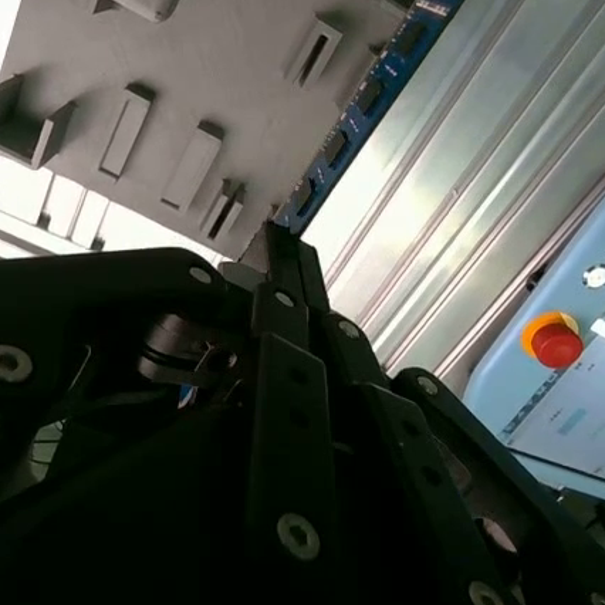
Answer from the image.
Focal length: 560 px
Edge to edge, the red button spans 3.1cm.
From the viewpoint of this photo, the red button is 36.1cm away.
